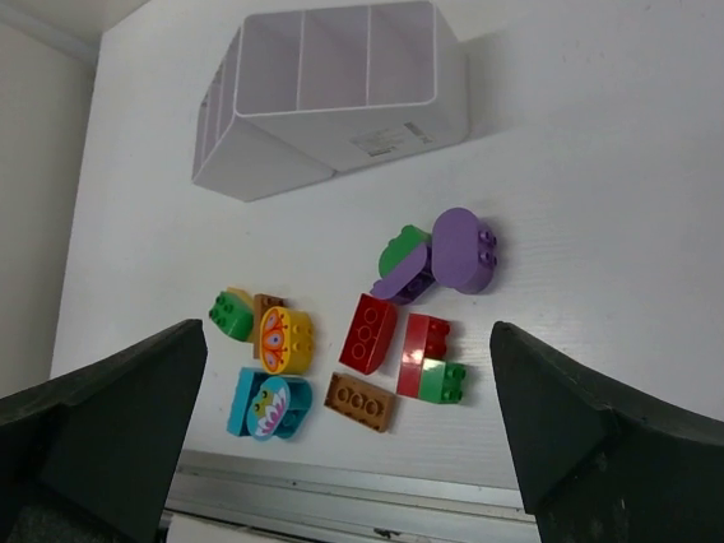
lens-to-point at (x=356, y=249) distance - 47.4 centimetres.
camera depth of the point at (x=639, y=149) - 34.6 centimetres.
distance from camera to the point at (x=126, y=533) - 10.3 centimetres.
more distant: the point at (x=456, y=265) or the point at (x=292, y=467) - The point at (x=292, y=467).
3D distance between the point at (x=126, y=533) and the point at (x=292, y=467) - 39.4 centimetres.
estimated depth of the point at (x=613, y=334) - 33.4 centimetres.
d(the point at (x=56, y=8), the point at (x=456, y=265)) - 88.3 centimetres.
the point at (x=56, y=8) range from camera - 85.1 centimetres.
